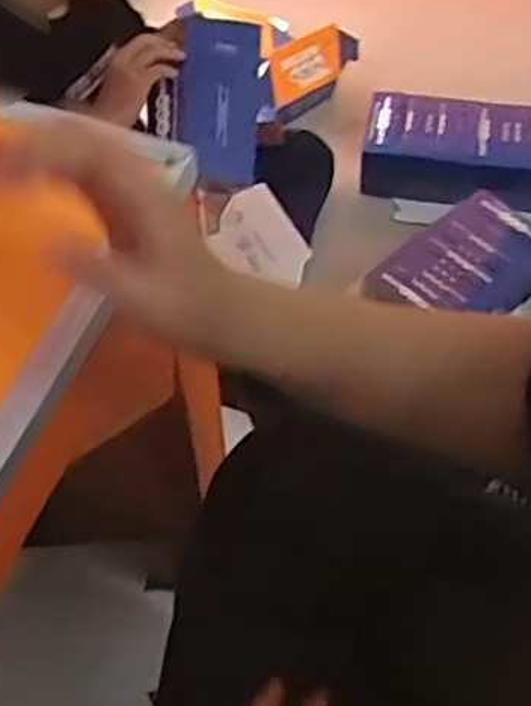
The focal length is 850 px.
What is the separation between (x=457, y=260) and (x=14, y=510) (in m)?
1.10

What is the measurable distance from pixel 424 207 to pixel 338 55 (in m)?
0.39

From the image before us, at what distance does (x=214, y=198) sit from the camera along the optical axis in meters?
1.22

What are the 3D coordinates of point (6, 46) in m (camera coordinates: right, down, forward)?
(-0.360, -0.427, 1.179)

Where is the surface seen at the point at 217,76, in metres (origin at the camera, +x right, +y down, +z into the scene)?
(-0.065, -0.382, 1.168)

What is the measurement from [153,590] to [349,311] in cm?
68.8

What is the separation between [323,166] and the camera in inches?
64.21

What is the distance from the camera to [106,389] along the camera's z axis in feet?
1.56

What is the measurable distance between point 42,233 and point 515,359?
0.24 m

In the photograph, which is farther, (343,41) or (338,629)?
(343,41)

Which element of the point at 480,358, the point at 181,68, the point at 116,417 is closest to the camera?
the point at 480,358

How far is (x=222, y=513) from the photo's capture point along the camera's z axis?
0.64 meters

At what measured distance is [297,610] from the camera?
24.79 inches

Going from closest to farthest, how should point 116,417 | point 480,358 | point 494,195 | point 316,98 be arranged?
point 480,358
point 116,417
point 494,195
point 316,98

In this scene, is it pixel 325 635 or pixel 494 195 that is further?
pixel 494 195

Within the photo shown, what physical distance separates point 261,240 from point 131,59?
363 millimetres

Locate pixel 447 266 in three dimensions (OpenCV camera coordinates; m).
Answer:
(0.301, -0.144, 1.408)

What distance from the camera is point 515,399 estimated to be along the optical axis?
1.431 ft

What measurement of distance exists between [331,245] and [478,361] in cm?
127.0

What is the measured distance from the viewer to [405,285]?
4.523ft

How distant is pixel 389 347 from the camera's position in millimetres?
429

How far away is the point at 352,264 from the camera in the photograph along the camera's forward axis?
1.69 m

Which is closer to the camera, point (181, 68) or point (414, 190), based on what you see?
point (181, 68)
